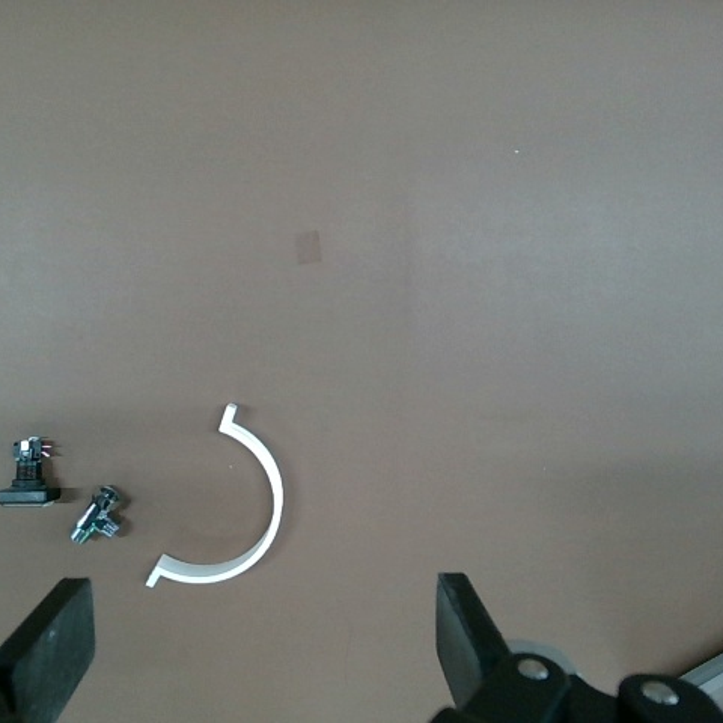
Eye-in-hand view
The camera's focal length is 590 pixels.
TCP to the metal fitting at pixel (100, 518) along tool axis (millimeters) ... 389
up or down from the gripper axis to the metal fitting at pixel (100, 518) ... down
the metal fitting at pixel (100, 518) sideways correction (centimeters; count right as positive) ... -18.8
